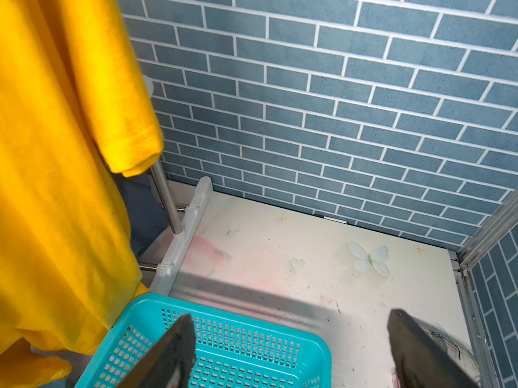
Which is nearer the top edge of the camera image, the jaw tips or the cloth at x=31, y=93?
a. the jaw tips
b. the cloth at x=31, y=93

b

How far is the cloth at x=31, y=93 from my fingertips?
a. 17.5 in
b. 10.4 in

b

